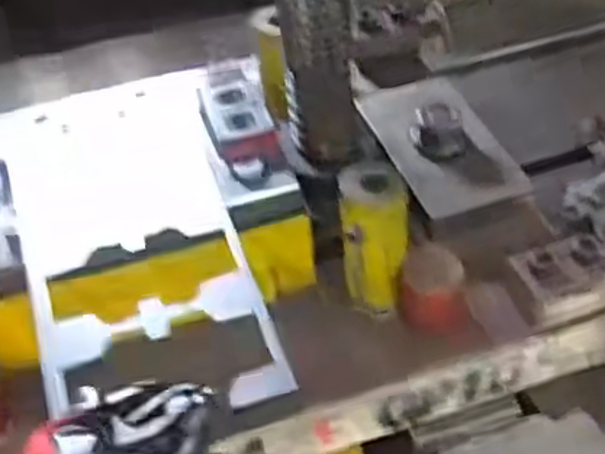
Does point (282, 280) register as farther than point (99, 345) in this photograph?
Yes

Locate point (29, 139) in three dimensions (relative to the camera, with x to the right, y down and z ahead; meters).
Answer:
(-0.184, -0.059, 0.621)

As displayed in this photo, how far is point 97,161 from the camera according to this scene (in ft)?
1.959

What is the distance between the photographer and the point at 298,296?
61.0cm

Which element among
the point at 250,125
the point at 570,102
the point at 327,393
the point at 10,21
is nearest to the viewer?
the point at 327,393

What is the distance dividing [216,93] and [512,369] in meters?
0.273

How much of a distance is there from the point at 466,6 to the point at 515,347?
64.3cm

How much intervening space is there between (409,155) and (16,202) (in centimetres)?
27.5

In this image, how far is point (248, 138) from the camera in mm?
596

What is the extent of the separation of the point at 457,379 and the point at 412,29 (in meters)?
0.362

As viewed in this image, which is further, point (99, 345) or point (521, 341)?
point (521, 341)

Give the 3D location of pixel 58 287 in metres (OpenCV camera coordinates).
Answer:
(-0.141, 0.035, 0.529)

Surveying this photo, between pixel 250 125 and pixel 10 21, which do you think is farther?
pixel 10 21

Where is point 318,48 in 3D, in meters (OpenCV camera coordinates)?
(0.010, -0.111, 0.567)

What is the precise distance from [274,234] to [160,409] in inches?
6.70

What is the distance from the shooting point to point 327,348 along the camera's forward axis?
57.7cm

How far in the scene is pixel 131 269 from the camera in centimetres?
53.8

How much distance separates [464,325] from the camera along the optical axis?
57.6 cm

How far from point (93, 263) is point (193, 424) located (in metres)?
0.145

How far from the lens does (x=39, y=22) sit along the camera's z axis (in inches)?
89.21

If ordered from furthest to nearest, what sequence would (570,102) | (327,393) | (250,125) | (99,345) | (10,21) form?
(10,21) → (570,102) → (250,125) → (327,393) → (99,345)

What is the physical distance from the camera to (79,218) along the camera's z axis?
55.9cm

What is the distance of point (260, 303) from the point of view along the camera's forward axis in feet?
1.641
